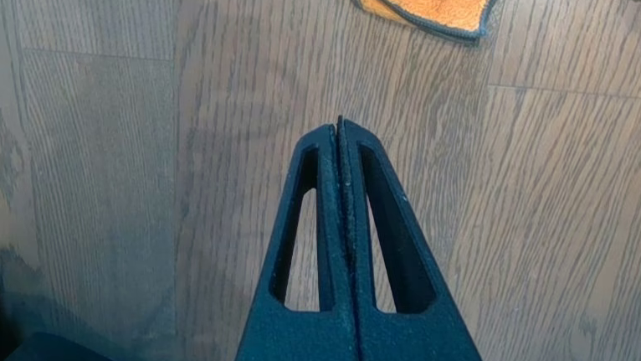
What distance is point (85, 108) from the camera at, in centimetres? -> Its depth is about 44.7 centimetres.
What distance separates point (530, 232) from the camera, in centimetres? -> Its depth is about 49.2 centimetres.
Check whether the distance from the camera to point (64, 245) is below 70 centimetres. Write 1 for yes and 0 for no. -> 1
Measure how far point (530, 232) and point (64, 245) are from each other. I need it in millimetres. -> Just about 430 millimetres.
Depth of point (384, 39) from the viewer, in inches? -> The camera is 16.6 inches from point (384, 39).
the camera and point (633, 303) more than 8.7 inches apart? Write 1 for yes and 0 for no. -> 1
